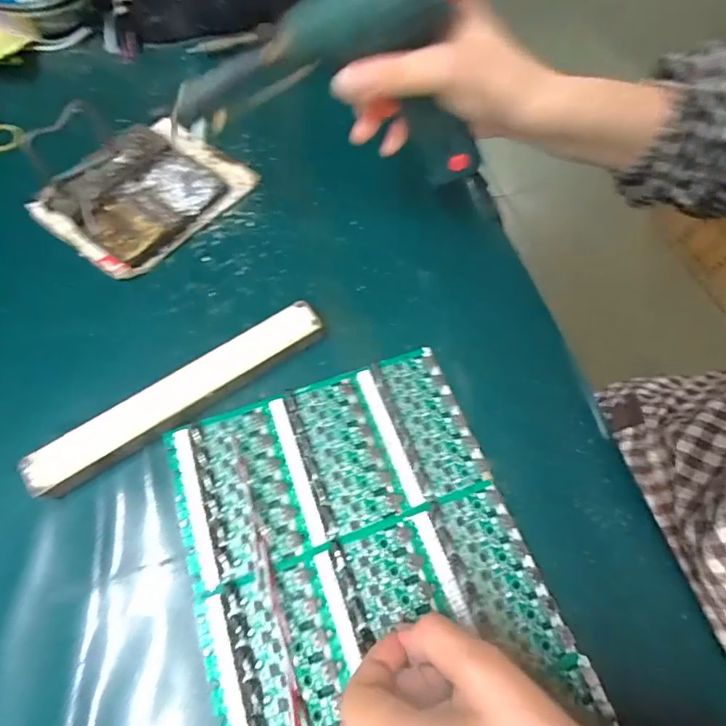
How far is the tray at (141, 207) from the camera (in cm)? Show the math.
Opposite edges: (25, 206), (258, 175)
True span ≈ 19.6 cm
Apparent span = √((258 - 25)² + (206 - 175)²) = 235 px
Focal length ≈ 450 px
Distance = focal length · true span / apparent span = 450 · 19.6 / 235 = 37.5 cm
